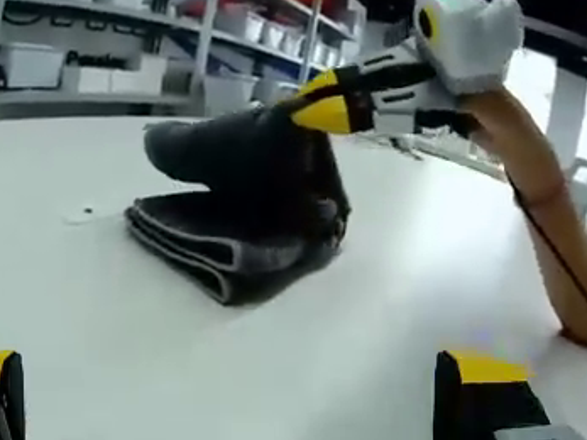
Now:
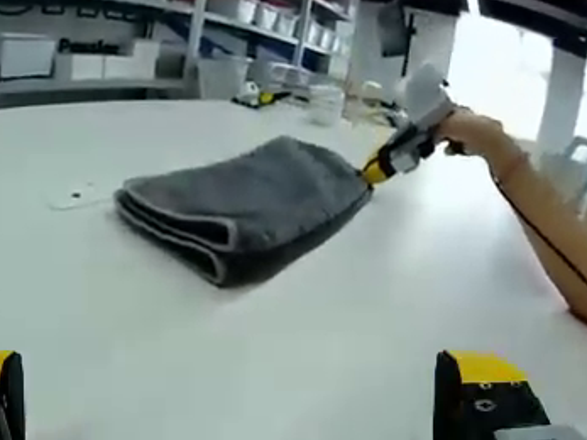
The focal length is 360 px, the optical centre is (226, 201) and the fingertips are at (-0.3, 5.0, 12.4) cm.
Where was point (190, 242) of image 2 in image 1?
[196, 262]
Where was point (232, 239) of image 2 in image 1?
[237, 259]
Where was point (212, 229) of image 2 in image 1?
[218, 249]
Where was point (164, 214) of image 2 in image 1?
[172, 233]
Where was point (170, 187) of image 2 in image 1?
[178, 206]
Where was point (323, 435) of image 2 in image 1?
out of view
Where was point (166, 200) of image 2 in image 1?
[174, 219]
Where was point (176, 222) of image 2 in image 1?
[183, 241]
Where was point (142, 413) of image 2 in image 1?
[149, 424]
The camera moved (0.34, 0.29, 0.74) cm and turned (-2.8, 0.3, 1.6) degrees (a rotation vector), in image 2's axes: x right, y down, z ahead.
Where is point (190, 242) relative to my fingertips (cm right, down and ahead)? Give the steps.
Match in image 1: (196, 262)
Lens distortion: small
With the camera's turn undone = (196, 262) rotated by (2.8, -0.3, -1.6) degrees = (196, 245)
Disparity in x = 196 - 190 = 6 px, too small to triangulate
Depth by eye ≈ 26.7 cm
Right of the camera = (x - centre x) * depth / focal length = (190 - 226) * 26.7 / 360 = -2.7 cm
Down from the camera = (y - centre y) * depth / focal length = (242 - 201) * 26.7 / 360 = 3.0 cm
Offset = (right, down, depth) - fingertips = (-2.7, 3.0, 26.7) - (-0.3, 5.0, 12.4) = (-2.4, -2.0, 14.3) cm
Between the fingers? no
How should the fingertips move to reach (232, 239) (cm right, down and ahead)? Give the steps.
Match in image 1: (237, 259)
Lens distortion: small
With the camera's turn undone = (237, 259) rotated by (2.8, -0.3, -1.6) degrees = (236, 241)
Disparity in x = 236 - 232 = 4 px, too small to triangulate
Depth by eye ≈ 24.4 cm
Right of the camera = (x - centre x) * depth / focal length = (232 - 226) * 24.4 / 360 = 0.4 cm
Down from the camera = (y - centre y) * depth / focal length = (239 - 201) * 24.4 / 360 = 2.6 cm
Offset = (right, down, depth) - fingertips = (0.4, 2.6, 24.4) - (-0.3, 5.0, 12.4) = (0.7, -2.4, 12.0) cm
Between the fingers? no
